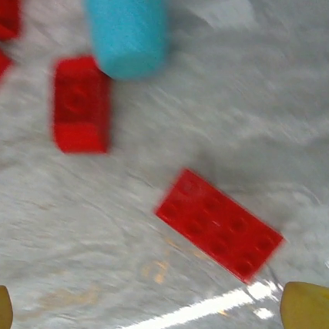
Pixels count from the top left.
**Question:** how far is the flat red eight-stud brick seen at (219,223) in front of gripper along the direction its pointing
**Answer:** About 2.5 in.

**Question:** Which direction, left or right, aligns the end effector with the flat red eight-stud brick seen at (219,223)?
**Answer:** Should be right.

